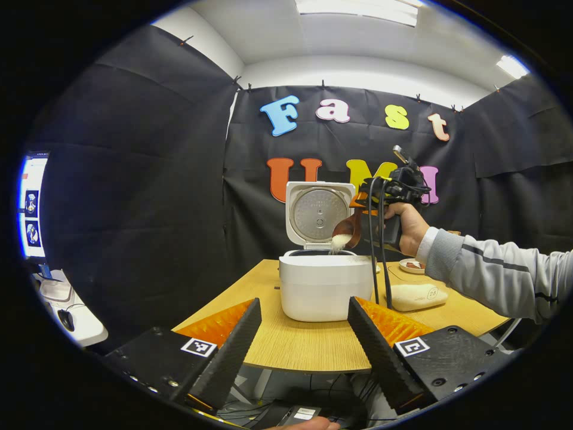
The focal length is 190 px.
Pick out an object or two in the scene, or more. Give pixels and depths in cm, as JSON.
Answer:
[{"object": "rice cooker", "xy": [325, 285], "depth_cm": 36.5}]

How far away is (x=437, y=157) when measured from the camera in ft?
3.316

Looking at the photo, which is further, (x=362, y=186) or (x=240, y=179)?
(x=240, y=179)

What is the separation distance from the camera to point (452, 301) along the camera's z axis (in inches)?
14.05

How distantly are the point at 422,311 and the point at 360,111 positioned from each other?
4.386 feet

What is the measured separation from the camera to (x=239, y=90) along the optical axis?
1.143 meters

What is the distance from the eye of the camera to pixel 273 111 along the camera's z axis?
113.3cm

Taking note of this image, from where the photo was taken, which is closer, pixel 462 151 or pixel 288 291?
pixel 288 291

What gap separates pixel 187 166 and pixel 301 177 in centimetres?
65.8

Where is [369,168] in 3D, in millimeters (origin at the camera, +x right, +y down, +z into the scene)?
(517, -336, 1085)

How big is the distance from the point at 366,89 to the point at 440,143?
74.0cm

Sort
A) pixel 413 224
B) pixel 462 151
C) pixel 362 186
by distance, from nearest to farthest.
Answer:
1. pixel 413 224
2. pixel 362 186
3. pixel 462 151

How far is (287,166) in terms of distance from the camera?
1.129 m

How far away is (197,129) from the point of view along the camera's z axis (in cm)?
88.3

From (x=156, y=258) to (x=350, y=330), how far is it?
83.5cm

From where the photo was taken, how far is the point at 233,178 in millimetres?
1127

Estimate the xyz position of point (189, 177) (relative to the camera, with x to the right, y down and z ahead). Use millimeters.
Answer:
(-511, -218, 887)

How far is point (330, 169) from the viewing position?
1.111 metres
